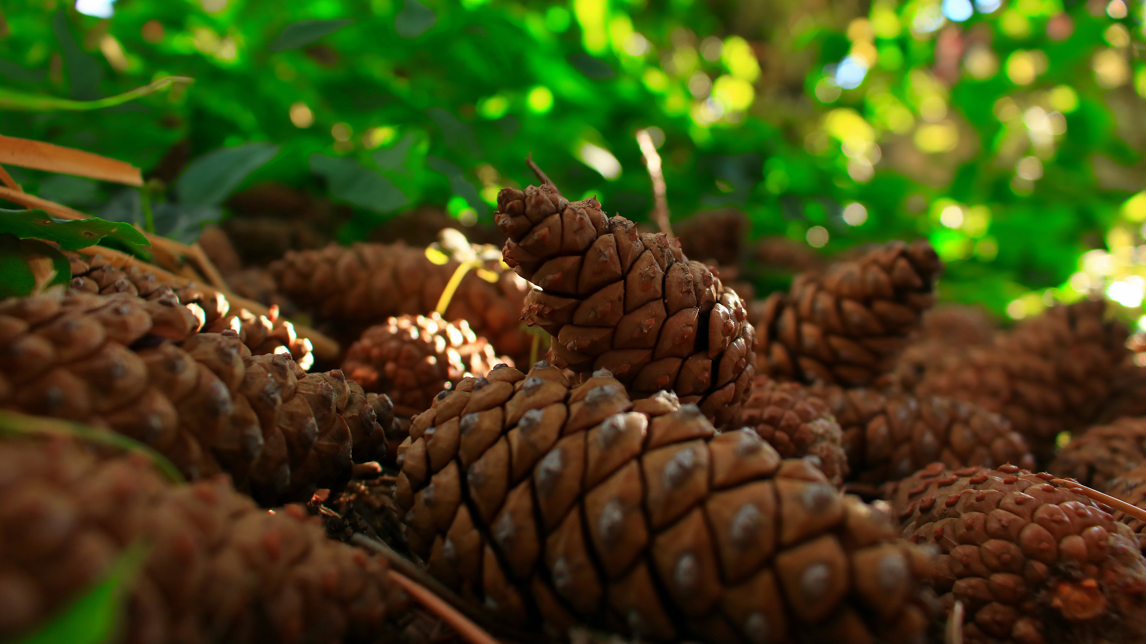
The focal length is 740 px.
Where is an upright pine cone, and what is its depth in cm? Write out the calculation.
Position in the image: (626, 301)
Opposite edges: (497, 205), (747, 388)
Span in pixels = sqrt((747 - 497)^2 + (388 - 205)^2) = 310 px
Real span: about 6.0 cm
Depth = focal length * real span / span in pixels = 740 * 6.0 / 310 = 14.3 cm
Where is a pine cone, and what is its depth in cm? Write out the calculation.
Position in the image: (643, 518)
Opposite edges: (400, 458), (918, 596)
Span in pixels = sqrt((918 - 400)^2 + (596 - 458)^2) = 536 px
Real span: about 8.3 cm
Depth = focal length * real span / span in pixels = 740 * 8.3 / 536 = 11.5 cm
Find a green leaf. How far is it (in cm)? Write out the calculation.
Position in the image: (221, 172)
Opposite edges: (177, 196), (274, 145)
Span in pixels = sqrt((274 - 177)^2 + (196 - 145)^2) = 110 px
Real span: about 3.5 cm
Depth = focal length * real span / span in pixels = 740 * 3.5 / 110 = 23.5 cm
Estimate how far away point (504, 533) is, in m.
0.117
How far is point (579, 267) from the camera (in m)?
0.139
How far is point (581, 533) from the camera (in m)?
0.114
